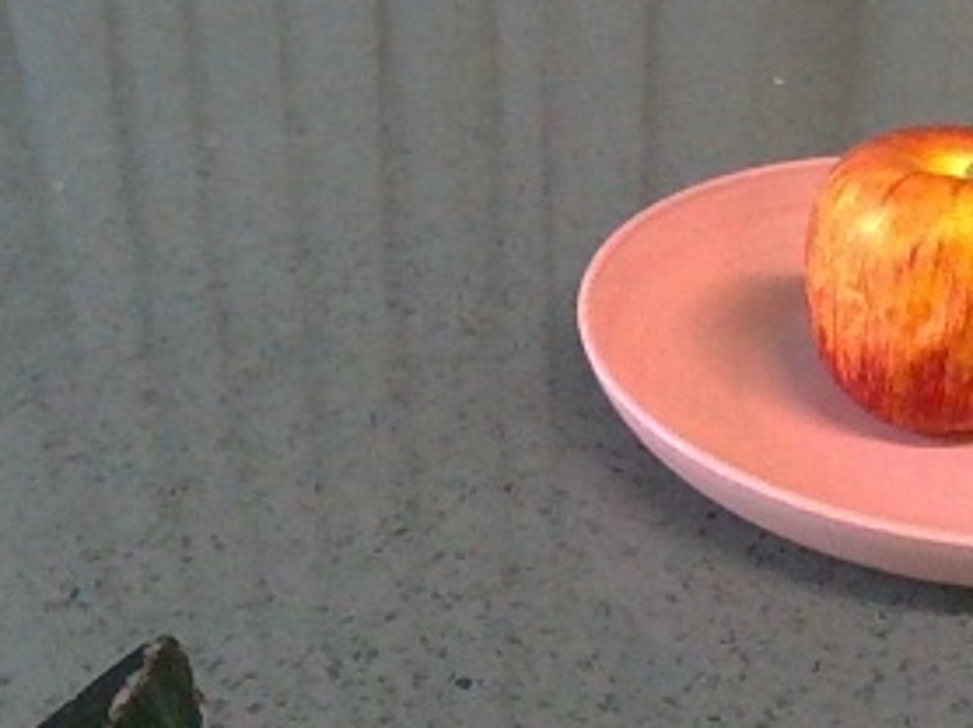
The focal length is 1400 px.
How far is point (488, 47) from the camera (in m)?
0.615
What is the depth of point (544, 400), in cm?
35.2
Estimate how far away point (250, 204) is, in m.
0.464
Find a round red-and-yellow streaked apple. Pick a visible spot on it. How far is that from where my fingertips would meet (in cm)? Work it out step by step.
Where the fingertips would meet: pixel (759, 658), depth ≈ 10.2 cm
Round red-and-yellow streaked apple: pixel (960, 239), depth ≈ 29.3 cm
Forward = object depth − fingertip depth = 29.3 − 10.2 = 19.1 cm
Right of the fingertips ≈ 5.9 cm
Down from the fingertips ≈ -4.7 cm
Total distance = √(forward² + right² + down²) = √(19.1² + 5.9² + (-4.7)²) = 20.5 cm
